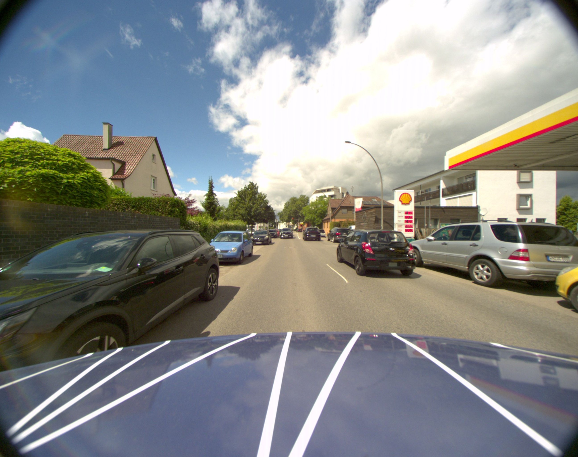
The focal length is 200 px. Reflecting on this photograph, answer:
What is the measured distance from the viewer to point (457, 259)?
615 cm

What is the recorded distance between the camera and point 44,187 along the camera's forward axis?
5.46 m

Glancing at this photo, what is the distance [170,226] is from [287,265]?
567 cm

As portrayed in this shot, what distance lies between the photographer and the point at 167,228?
9142 mm

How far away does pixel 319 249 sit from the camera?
50.8 ft

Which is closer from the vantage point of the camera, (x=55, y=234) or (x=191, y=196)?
(x=55, y=234)

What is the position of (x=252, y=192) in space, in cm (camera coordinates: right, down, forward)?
(-608, -626, 3292)

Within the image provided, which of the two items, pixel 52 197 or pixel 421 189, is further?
pixel 421 189

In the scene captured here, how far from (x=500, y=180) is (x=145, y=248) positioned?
104ft

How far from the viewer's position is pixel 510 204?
21.8m

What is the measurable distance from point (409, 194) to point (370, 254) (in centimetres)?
1656

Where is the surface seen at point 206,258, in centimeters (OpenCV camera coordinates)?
(-183, 60, 444)

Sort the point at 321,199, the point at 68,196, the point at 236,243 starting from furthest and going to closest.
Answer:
1. the point at 321,199
2. the point at 236,243
3. the point at 68,196

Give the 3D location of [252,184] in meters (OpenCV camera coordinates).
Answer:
(-6.29, -7.73, 34.15)

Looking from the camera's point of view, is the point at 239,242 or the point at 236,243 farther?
the point at 239,242

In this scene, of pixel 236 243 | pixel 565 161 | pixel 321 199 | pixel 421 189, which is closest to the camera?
pixel 236 243

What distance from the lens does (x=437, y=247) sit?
701 cm

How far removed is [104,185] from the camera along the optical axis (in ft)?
23.4

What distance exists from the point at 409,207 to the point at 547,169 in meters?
8.24

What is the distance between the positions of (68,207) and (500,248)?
11.7 m

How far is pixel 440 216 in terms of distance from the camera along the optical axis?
21.7 meters

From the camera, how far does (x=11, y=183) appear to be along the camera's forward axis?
5.15 meters

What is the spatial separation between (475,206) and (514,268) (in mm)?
23485
